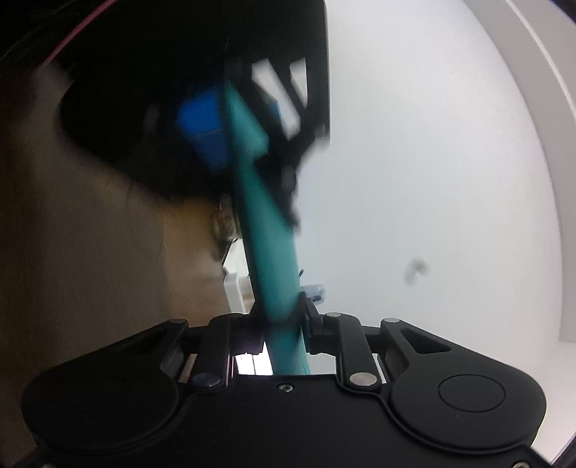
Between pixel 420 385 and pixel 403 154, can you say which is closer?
pixel 420 385

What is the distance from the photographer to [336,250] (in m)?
0.700

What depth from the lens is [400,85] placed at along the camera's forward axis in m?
0.640

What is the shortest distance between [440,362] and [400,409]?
0.021 metres

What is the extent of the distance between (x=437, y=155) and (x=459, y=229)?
0.217m

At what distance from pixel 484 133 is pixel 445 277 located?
0.463m

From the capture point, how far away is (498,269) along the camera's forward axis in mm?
636

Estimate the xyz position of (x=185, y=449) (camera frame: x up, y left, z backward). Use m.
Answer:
(-0.039, 0.018, -0.034)

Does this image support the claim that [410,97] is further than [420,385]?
Yes

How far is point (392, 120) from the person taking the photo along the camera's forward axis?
25.71 inches

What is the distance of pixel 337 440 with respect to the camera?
0.040 metres

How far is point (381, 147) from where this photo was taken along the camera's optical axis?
0.664 m

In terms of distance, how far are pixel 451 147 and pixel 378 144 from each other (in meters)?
0.226

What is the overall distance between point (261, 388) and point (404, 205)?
2.306 feet

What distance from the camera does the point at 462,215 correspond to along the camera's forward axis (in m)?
0.644

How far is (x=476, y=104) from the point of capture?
1.989 feet

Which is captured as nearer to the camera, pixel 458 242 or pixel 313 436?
pixel 313 436

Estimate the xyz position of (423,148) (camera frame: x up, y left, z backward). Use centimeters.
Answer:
(24.3, -38.3, -64.6)

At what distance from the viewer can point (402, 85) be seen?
63.9cm

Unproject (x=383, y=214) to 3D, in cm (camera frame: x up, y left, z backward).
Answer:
(5.7, -25.9, -67.7)

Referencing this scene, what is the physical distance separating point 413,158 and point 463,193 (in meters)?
0.184
